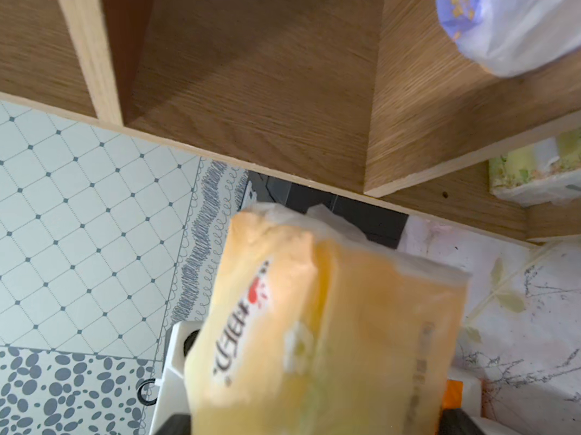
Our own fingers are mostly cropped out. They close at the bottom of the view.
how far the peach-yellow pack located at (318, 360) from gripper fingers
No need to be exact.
Approximately 3 cm.
